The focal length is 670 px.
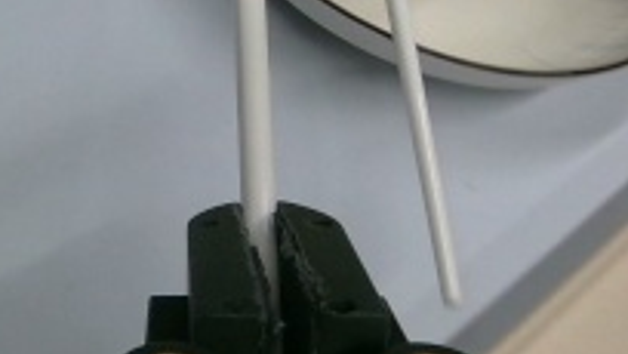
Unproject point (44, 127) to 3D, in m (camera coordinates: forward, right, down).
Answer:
(0.192, -0.081, -0.015)

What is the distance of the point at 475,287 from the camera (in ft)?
0.678

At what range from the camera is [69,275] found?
172 millimetres

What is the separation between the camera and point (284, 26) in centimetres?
23.7

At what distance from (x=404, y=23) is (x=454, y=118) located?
0.057m

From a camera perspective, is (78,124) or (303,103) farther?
(303,103)

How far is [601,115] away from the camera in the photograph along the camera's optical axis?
10.14 inches

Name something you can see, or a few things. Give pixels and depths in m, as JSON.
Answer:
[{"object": "plate", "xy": [611, 13], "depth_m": 0.262}]

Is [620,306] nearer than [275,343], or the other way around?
[275,343]

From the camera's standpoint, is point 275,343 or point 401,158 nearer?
point 275,343

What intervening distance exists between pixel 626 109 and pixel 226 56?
0.146 metres

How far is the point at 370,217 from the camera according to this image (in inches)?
8.22

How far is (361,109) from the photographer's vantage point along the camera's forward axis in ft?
0.749

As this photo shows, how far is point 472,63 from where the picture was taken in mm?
207

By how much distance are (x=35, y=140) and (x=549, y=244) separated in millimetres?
162

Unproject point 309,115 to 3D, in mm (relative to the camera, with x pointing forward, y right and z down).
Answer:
(221, -2, -20)

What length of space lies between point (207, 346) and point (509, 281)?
153mm

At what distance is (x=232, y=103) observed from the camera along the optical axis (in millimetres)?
215
